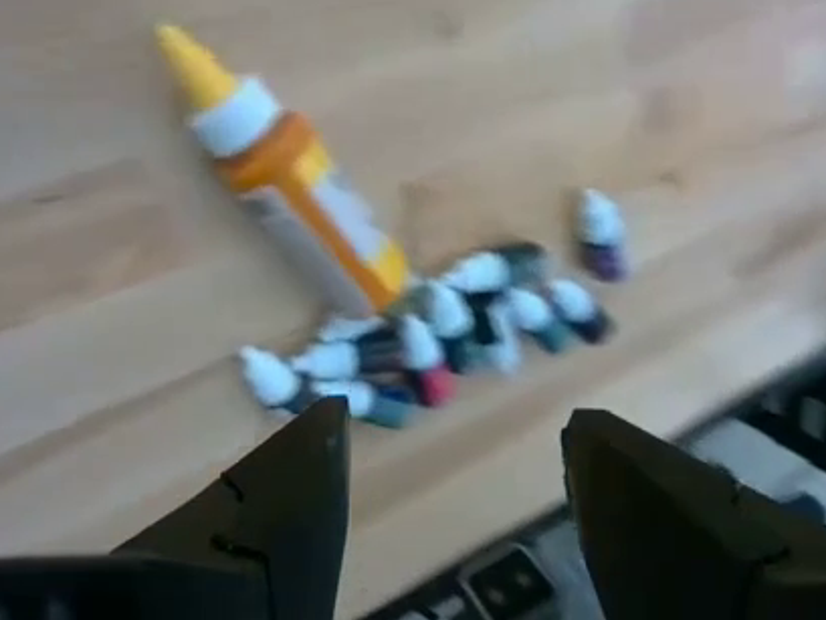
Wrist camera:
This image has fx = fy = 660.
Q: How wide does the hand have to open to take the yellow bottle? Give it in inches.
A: 1.3 inches
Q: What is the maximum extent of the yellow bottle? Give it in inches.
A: 4.6 inches
